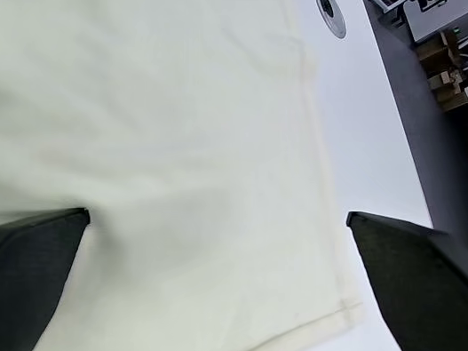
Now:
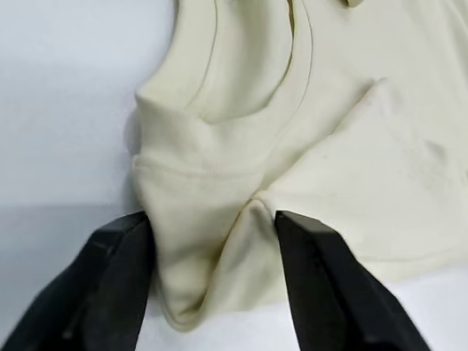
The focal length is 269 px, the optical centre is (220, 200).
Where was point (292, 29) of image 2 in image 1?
out of view
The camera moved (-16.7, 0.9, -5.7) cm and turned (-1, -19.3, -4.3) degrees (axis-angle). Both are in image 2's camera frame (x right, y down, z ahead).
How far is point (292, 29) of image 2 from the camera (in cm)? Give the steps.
Same point in image 1: out of view, so can't triangulate
Estimated depth ≈ 12.5 cm
